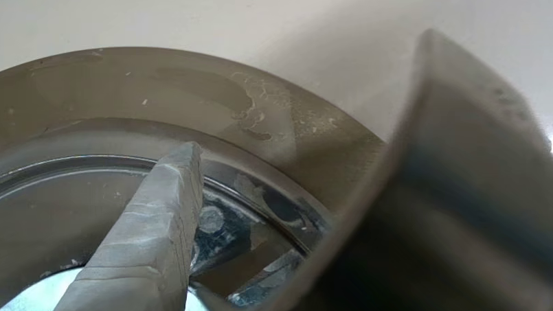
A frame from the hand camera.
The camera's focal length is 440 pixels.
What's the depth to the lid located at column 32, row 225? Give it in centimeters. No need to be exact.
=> 20 centimeters
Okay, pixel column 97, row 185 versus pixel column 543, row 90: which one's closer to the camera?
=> pixel column 543, row 90
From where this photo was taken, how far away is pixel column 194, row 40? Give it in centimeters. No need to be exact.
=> 17 centimeters
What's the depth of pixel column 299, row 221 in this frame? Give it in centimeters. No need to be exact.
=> 16 centimeters
